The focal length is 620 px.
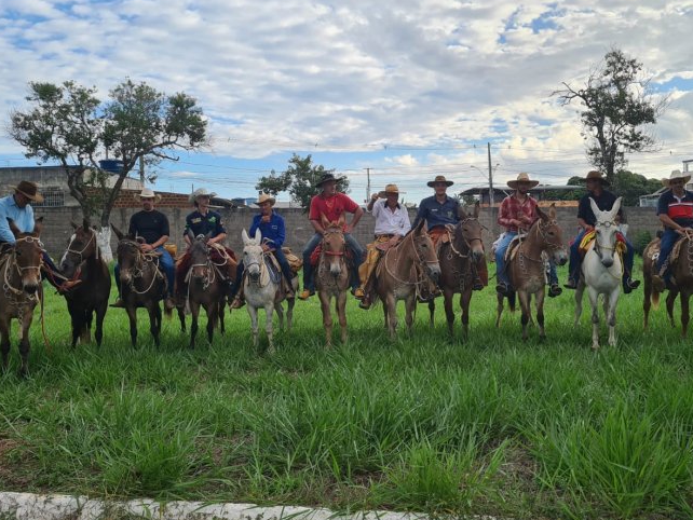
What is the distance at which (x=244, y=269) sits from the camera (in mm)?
9513

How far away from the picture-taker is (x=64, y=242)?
1202 inches

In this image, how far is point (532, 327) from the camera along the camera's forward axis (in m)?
10.4

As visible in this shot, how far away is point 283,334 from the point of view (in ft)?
34.1

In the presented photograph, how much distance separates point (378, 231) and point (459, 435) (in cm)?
657

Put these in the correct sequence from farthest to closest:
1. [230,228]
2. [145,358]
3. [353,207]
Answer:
[230,228]
[353,207]
[145,358]

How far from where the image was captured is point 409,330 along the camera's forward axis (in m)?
10.0

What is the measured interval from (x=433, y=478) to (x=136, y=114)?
3199 centimetres

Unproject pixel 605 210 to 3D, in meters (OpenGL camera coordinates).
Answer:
(4.03, 0.77, -9.52)

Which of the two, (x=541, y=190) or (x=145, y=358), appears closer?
(x=145, y=358)

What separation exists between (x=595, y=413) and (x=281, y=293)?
605cm

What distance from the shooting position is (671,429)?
458 centimetres

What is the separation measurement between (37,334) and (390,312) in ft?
21.6

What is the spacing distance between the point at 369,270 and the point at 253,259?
221 cm

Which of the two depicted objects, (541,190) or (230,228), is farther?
(541,190)

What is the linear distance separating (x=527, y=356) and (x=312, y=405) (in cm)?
310

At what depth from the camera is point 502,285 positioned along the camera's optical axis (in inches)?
402

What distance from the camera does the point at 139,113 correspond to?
107 ft

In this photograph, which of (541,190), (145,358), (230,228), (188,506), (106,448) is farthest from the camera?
(541,190)

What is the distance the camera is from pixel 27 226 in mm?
8551

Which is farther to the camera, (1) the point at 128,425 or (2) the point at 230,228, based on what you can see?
(2) the point at 230,228

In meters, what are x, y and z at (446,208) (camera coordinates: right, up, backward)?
(1.72, 0.88, -10.58)

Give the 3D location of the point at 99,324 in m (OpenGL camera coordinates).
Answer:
(-3.78, -0.98, -9.75)
